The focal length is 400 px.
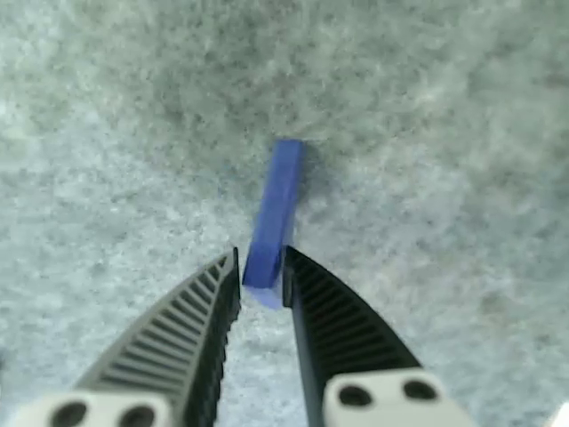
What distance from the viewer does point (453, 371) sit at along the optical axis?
173 millimetres

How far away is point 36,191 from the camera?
5.22 inches

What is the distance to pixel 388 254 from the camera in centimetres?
14.7

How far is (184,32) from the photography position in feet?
0.368

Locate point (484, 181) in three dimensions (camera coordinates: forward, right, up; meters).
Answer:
(0.135, 0.068, 0.011)

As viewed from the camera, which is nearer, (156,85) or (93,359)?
(156,85)

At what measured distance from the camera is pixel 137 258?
0.146 meters

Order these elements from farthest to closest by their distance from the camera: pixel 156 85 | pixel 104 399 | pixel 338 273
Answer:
pixel 338 273, pixel 156 85, pixel 104 399

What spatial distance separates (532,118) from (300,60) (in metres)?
0.075

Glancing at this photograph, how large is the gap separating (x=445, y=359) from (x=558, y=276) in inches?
2.17

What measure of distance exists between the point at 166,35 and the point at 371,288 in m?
0.110

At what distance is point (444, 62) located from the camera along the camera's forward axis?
11.9cm

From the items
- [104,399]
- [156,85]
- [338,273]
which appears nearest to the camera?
[104,399]

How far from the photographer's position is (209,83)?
0.390 ft

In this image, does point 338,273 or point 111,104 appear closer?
point 111,104

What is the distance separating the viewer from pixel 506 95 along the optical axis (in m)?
0.123

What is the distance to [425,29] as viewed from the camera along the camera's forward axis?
115mm

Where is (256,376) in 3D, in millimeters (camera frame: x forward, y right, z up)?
(173, -11, -70)

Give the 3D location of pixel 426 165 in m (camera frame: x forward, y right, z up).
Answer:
(0.133, 0.047, 0.016)

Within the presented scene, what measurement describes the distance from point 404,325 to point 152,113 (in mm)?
122

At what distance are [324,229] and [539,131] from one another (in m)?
0.075

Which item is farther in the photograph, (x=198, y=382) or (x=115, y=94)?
(x=115, y=94)

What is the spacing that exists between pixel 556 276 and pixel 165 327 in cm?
14.3
